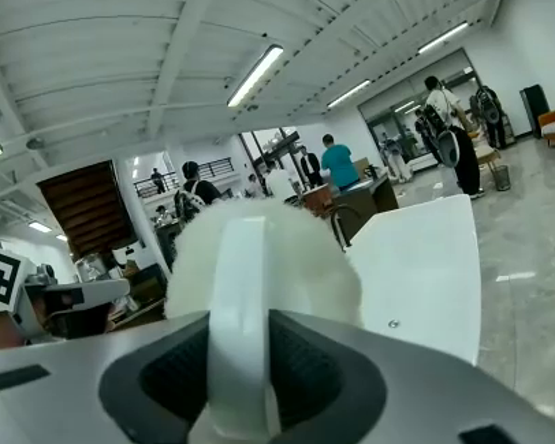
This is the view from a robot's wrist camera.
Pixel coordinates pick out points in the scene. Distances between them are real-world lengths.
distance the spot at pixel column 149, row 74 to the spot at pixel column 286, row 21:
6 ft
the spot at pixel column 149, row 74 camera depth:
6 ft
3D dist the spot at pixel column 190, row 22 to the spot at pixel column 119, row 228:
13 ft
the spot at pixel column 155, row 85-the spot at pixel column 119, row 228 closer to camera:
the spot at pixel column 155, row 85
